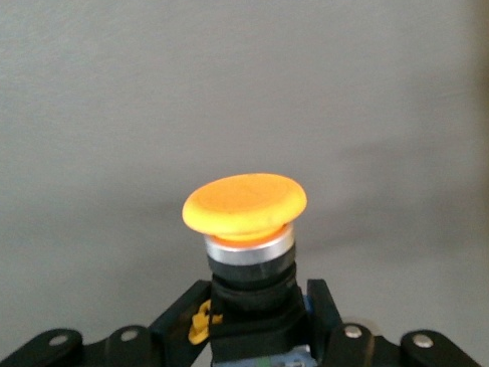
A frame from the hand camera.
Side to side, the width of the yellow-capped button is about 0.041 m.
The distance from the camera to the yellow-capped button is 0.123 m.
